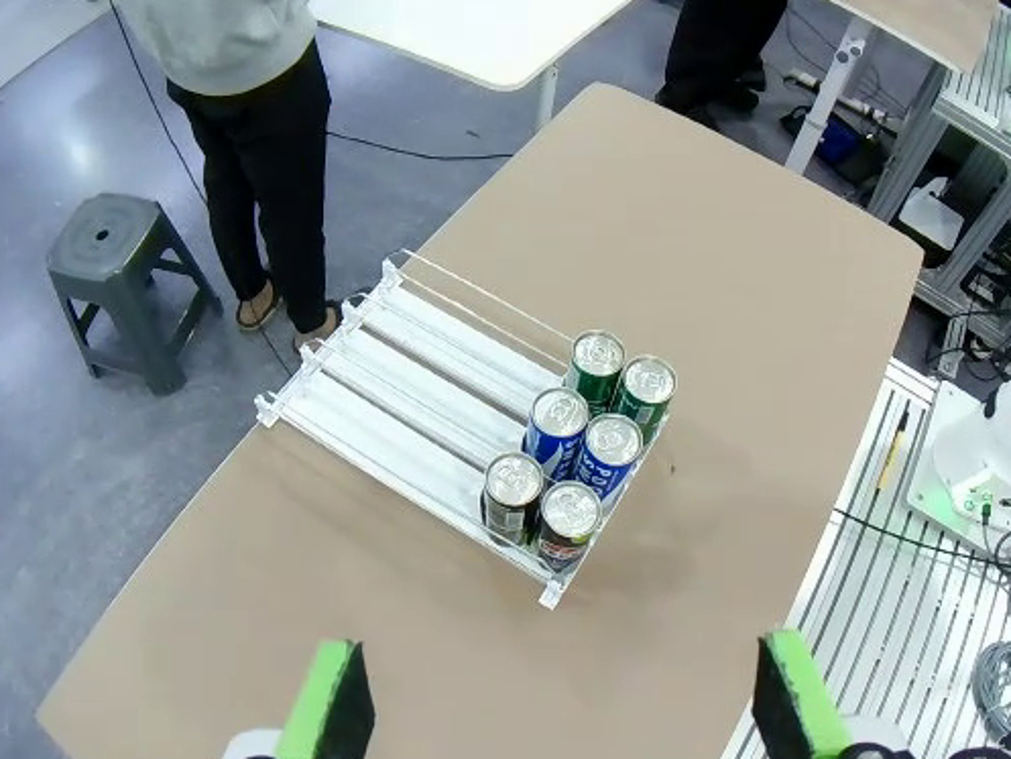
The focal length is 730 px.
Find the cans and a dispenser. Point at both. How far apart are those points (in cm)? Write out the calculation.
Cans: pixel (572, 446), depth ≈ 66.6 cm
Dispenser: pixel (422, 363), depth ≈ 81.6 cm
Offset across the image ≈ 19.1 cm
Depth offset = 81.6 − 66.6 = 15.0 cm
Distance = √(offset across the image² + depth offset²) = √(19.1² + 15.0²) = 24.3 cm
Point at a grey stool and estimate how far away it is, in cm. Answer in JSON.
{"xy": [116, 273], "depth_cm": 137.8}
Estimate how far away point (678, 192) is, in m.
1.008
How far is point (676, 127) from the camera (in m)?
1.080
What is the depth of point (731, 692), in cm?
68.8
